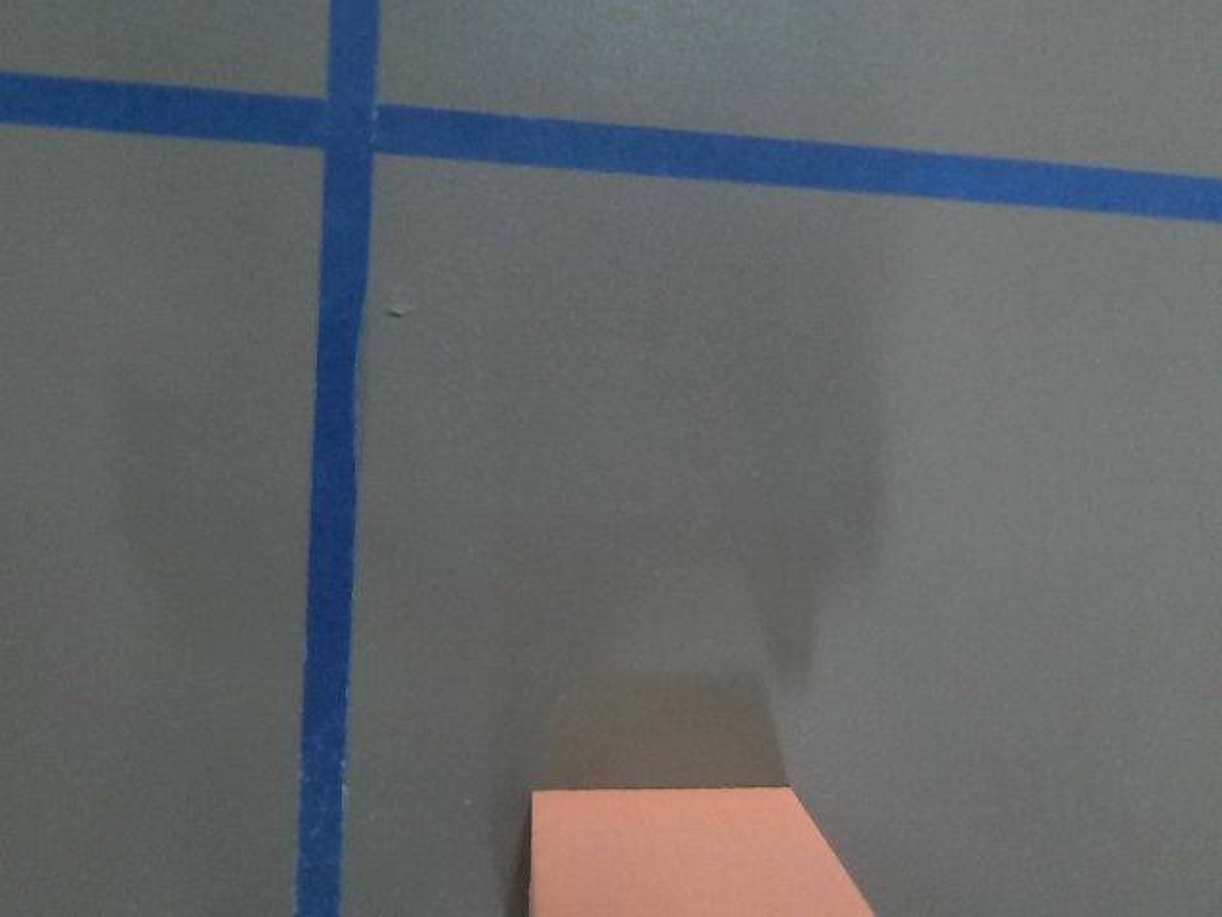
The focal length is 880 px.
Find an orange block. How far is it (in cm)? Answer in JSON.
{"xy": [613, 851], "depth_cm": 17.8}
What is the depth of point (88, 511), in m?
0.188
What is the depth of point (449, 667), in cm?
19.9
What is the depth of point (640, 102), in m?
0.190
